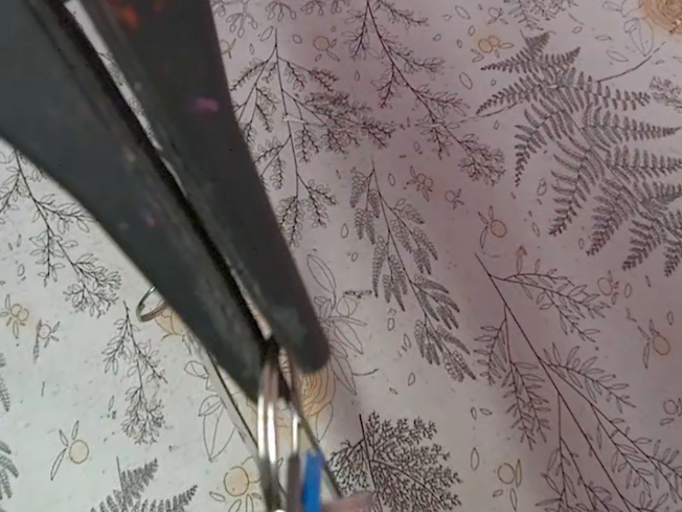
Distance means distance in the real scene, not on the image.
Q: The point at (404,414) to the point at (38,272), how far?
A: about 6.9 in
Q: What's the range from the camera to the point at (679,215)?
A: about 14.6 in
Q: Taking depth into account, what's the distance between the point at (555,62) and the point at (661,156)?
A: about 2.9 in
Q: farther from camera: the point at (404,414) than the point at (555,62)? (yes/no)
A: no
